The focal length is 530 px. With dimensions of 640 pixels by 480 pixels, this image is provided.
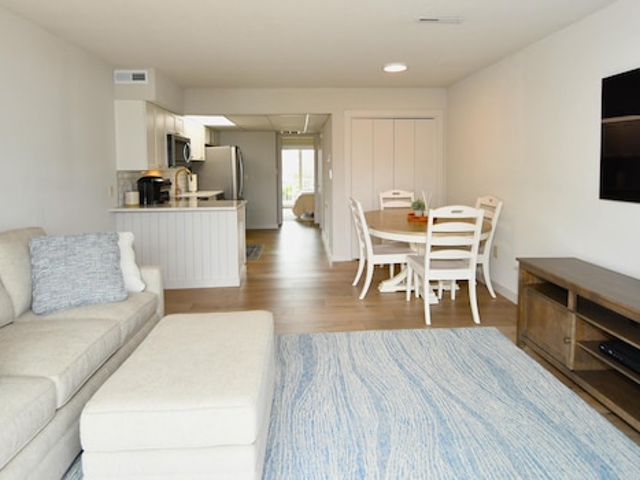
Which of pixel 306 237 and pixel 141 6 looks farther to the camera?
pixel 306 237

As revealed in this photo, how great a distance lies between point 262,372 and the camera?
2079 mm

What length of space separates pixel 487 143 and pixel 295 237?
467cm

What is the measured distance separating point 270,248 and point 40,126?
4.54m

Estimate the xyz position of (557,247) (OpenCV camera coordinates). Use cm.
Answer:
(171, 5, 376)

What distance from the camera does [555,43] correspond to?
375 centimetres

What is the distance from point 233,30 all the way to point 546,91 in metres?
2.32

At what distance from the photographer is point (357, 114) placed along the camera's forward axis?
6478 millimetres

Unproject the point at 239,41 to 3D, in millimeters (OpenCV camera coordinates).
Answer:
(-609, -1499, 4060)

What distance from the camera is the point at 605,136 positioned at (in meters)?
3.13

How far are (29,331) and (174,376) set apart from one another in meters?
0.91

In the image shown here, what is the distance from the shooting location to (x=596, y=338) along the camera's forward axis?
282 centimetres

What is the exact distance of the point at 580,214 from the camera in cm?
343

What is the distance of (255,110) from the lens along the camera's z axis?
6433 mm

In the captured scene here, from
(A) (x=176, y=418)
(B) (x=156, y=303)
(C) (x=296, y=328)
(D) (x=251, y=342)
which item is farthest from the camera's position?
(C) (x=296, y=328)

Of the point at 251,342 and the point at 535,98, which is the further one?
the point at 535,98

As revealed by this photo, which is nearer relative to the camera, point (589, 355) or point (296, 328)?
point (589, 355)

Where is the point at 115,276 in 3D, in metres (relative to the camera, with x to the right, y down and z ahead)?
(-1.16, 0.21, 3.08)

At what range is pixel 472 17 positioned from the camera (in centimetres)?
340

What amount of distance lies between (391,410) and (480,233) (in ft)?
6.44

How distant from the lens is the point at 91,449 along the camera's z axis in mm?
1797

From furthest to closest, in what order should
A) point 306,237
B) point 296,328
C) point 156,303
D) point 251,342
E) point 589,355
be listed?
point 306,237 > point 296,328 > point 156,303 > point 589,355 > point 251,342

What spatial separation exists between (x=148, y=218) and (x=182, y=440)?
3.79 metres
